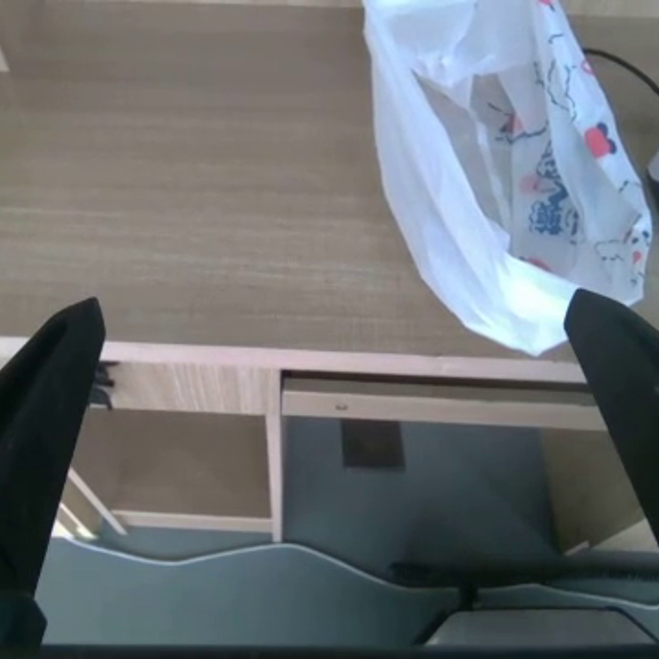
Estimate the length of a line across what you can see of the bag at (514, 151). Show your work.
Physical span ≈ 18.2 cm
Edges: (388, 203), (610, 112)
Span in the image = √((610 − 388)² + (203 − 112)²) = 240 px
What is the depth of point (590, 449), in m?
0.935
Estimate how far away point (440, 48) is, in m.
0.564
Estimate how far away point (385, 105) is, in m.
0.480
